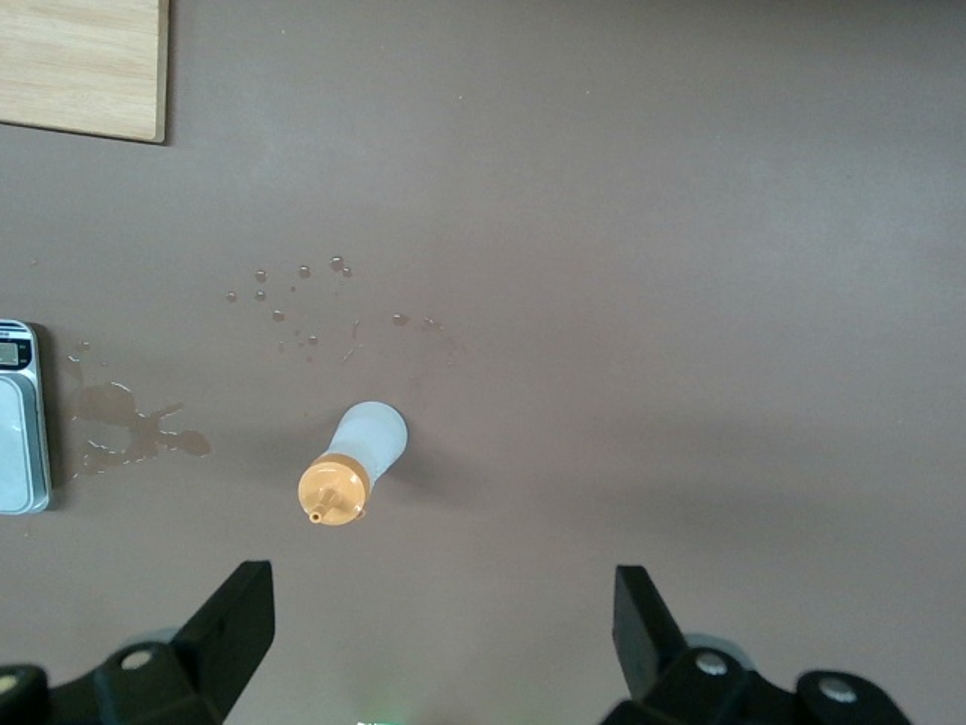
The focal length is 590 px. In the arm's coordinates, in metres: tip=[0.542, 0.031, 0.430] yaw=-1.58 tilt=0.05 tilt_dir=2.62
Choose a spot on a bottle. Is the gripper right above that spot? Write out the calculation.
Bottle: pixel (370, 437)
Where the gripper would land: (482, 355)
Error right in the image ≈ -0.098 m
Error up in the image ≈ -0.061 m
Image right, in the arm's axes = (cos(yaw), sin(yaw)) = (cos(-1.58), sin(-1.58)) = (-0.009, -1.000)
Image up, in the arm's axes = (-sin(yaw), cos(yaw)) = (1.000, -0.009)
Move = error right × image right + error up × image up = -0.098 × (-0.009, -1.000) + (-0.061) × (1.000, -0.009) = (-0.060, 0.099) m
Goal = tip + move = (0.542, 0.031) + (-0.060, 0.099) = (0.482, 0.130) m
Distance to move = √((-0.060)² + 0.099²) = 0.116 m
Lined up (within 0.02 m)? 0.116 ≥ 0.02, so no
